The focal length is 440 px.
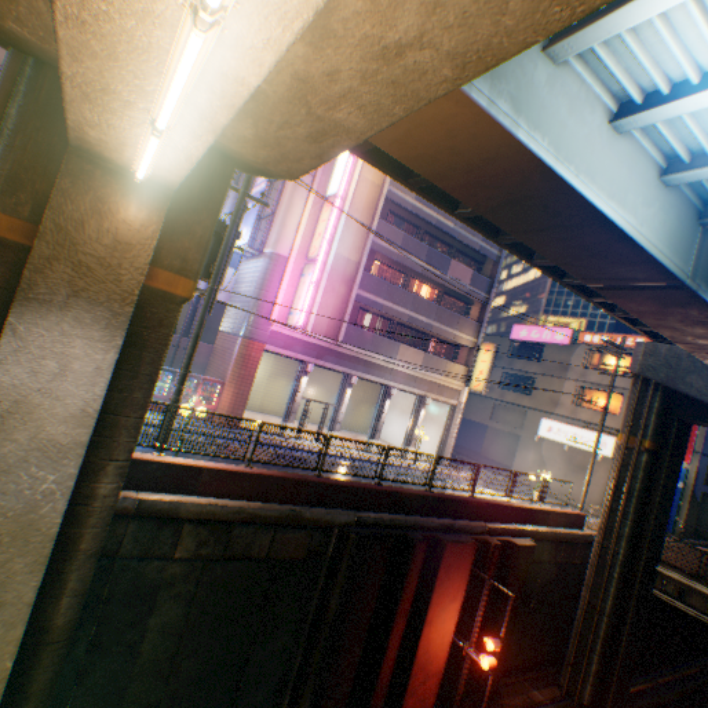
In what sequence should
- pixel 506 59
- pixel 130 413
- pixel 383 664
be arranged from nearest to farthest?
1. pixel 506 59
2. pixel 130 413
3. pixel 383 664

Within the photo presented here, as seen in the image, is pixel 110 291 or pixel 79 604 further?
pixel 79 604

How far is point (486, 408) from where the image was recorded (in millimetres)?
40344

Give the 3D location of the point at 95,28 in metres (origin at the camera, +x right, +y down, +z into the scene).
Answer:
(-2.08, -2.65, 3.70)

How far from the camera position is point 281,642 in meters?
12.8

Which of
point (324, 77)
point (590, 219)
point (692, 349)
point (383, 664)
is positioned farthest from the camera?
point (383, 664)

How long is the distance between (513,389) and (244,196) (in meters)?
33.5

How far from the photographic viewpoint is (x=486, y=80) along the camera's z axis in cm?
525

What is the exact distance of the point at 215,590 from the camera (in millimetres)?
11702

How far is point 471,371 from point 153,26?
1107 inches

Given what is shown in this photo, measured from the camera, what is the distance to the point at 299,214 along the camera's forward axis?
22802mm

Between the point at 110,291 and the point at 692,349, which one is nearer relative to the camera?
the point at 110,291

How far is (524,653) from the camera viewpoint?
1874 cm

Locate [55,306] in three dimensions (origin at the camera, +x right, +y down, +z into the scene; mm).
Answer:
(-4571, -742, 7121)

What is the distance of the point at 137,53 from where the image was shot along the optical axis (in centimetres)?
386

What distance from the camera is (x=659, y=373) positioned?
17.7 meters

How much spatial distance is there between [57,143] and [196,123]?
12.6 ft

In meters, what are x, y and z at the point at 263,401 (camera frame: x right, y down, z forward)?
(-6.11, 3.24, 30.88)

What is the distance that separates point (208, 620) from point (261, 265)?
53.5ft

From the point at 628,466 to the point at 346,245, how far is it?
17350mm

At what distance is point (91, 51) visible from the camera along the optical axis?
13.4 ft

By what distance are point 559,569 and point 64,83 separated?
2292 cm
